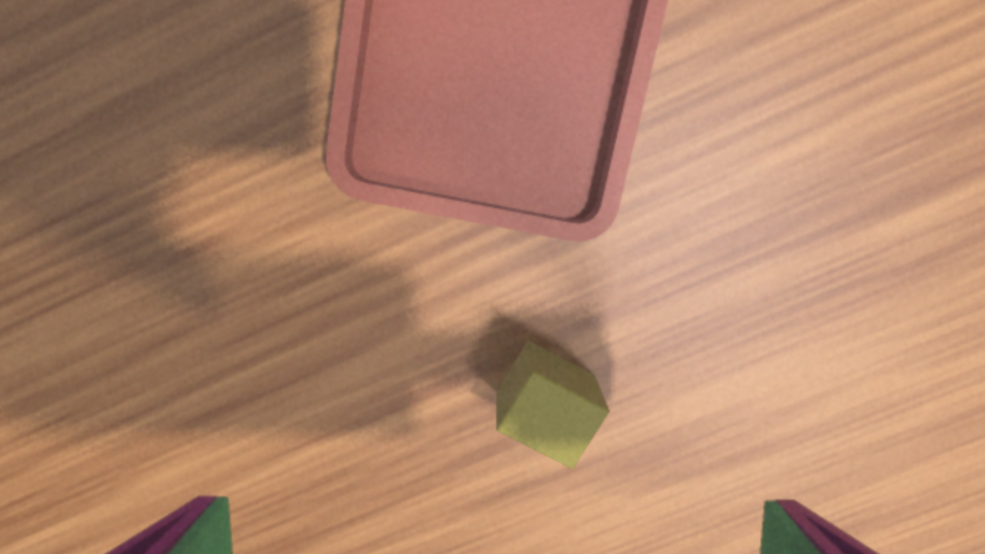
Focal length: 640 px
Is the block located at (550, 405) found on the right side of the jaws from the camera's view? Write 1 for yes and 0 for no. 1
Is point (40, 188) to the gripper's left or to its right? Relative to my fingers, point (40, 188) is on my left.
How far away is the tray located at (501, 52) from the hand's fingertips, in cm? Right now, the tray located at (501, 52) is 12.6 cm from the gripper tips.
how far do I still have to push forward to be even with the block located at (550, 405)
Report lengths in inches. Counting only the direction the gripper points, the block located at (550, 405) is ahead of the jaw tips by 2.0 in.
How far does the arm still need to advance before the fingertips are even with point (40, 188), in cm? Point (40, 188) lies ahead of the gripper tips, along the gripper axis, by 7.6 cm.
